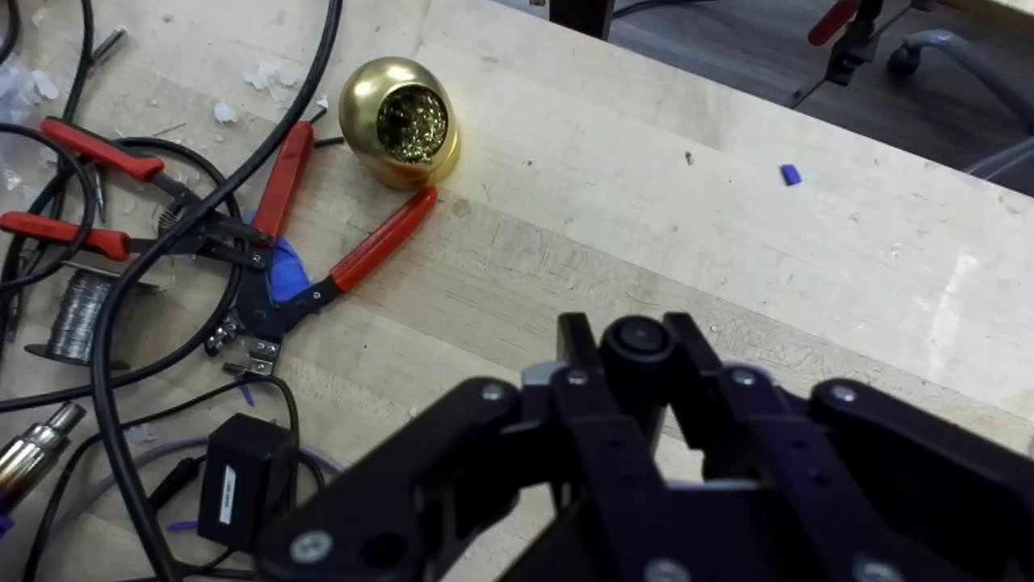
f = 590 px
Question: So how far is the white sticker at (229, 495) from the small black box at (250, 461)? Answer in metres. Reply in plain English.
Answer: As the crow flies, the white sticker at (229, 495) to the small black box at (250, 461) is 0.027 m.

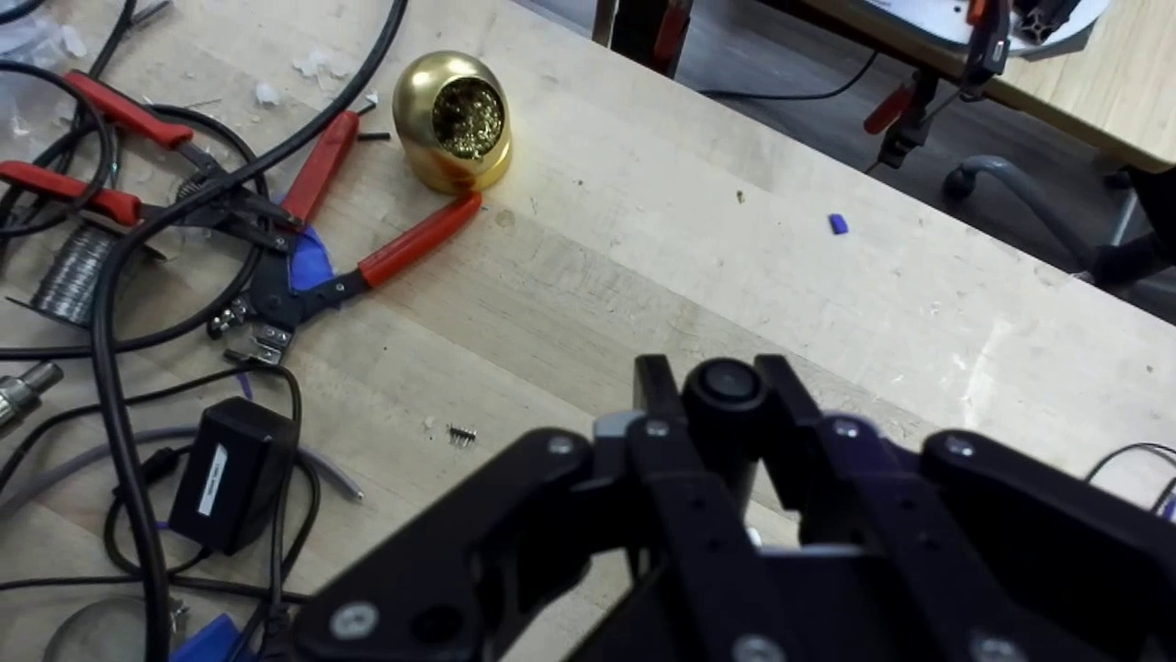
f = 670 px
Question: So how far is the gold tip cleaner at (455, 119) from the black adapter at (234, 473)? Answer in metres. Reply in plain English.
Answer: As the crow flies, the gold tip cleaner at (455, 119) to the black adapter at (234, 473) is 0.221 m.

